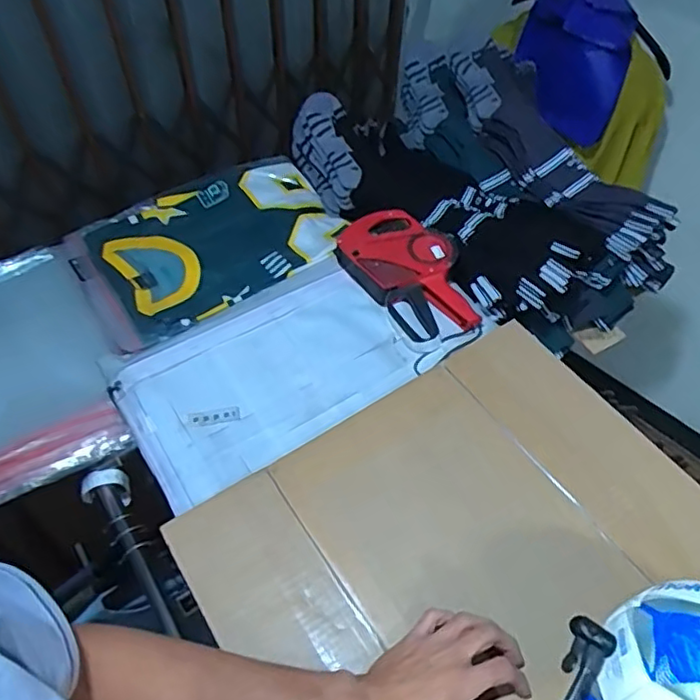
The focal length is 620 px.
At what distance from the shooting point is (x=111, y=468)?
2.812 feet

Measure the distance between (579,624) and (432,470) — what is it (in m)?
0.254

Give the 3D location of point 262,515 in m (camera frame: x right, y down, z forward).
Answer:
(-0.093, 0.176, 0.660)

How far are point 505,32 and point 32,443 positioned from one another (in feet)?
4.451

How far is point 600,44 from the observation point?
1264 millimetres

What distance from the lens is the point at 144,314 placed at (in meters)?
0.848

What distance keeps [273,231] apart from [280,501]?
44.5cm

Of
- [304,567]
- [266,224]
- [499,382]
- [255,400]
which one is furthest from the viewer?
[266,224]

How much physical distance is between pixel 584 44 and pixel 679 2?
0.379 meters

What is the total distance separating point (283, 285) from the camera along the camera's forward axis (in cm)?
88.6

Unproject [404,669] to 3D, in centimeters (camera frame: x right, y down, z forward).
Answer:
(4.7, 27.7, 53.7)

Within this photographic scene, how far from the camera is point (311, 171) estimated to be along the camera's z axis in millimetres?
1041

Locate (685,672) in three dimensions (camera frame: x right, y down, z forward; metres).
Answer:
(0.217, 0.209, 0.401)

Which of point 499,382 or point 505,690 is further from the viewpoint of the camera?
point 499,382

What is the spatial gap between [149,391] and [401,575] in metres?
0.371

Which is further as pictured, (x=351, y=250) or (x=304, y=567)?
(x=351, y=250)

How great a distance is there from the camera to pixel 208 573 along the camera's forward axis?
622mm

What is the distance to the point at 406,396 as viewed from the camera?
0.749 meters

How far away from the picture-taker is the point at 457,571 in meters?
0.636

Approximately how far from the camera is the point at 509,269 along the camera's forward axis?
91.5cm

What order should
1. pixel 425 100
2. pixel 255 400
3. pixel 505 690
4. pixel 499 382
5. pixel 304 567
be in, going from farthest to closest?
pixel 425 100
pixel 499 382
pixel 255 400
pixel 304 567
pixel 505 690

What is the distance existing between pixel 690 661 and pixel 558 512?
242 millimetres

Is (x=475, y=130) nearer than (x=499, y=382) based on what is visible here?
No
